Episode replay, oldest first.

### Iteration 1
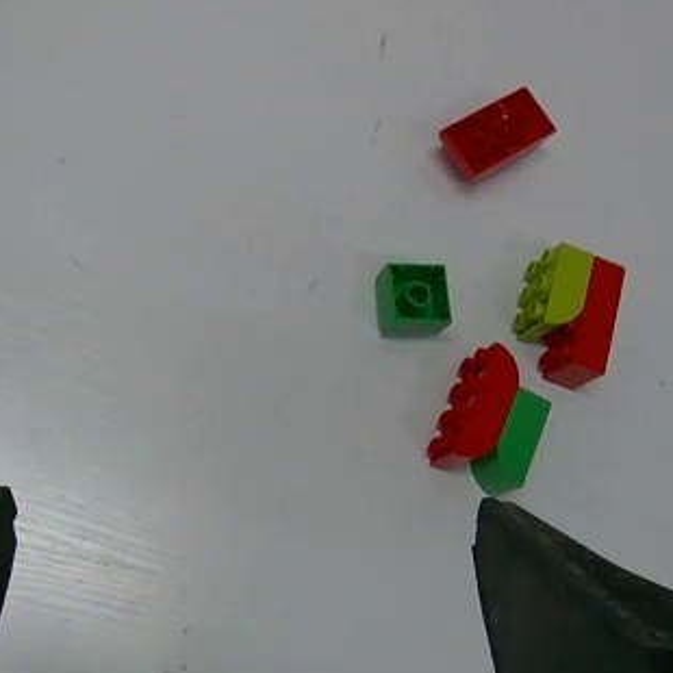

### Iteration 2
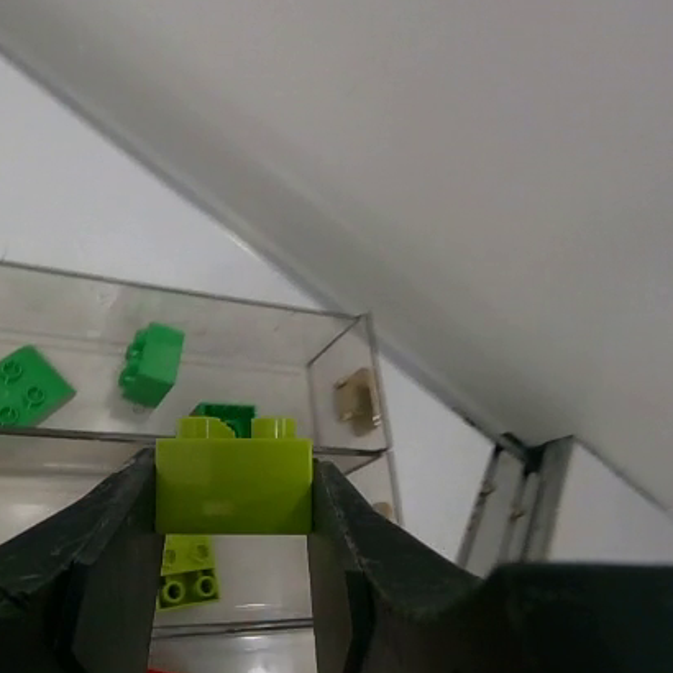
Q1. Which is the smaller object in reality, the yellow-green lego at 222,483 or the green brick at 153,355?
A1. the yellow-green lego

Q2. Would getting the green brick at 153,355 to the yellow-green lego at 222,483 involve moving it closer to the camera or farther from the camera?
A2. closer

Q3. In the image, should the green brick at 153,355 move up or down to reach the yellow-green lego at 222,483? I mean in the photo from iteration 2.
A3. down

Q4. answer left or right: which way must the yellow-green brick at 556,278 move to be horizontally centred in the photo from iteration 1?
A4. left

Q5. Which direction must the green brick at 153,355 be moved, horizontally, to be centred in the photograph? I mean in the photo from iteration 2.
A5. right

